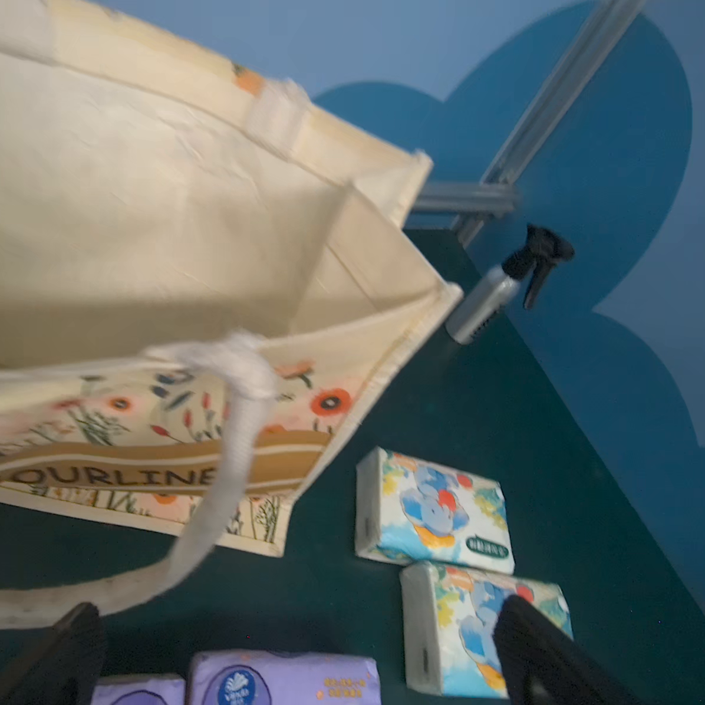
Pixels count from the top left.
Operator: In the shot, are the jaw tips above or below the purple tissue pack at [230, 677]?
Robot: In the shot, the jaw tips are above the purple tissue pack at [230, 677].
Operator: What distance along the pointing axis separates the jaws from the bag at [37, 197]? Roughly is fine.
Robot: 216 mm along the approach axis.
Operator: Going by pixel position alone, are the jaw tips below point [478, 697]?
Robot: No.
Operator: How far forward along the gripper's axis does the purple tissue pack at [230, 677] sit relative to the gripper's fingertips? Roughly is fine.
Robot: The purple tissue pack at [230, 677]: 84 mm.
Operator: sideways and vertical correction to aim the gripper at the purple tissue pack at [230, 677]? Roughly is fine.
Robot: Adjust 48 mm to the left and 201 mm down.
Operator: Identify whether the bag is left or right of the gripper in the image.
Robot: Left, no doubt.
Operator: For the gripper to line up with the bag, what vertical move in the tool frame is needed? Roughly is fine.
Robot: 63 mm up.
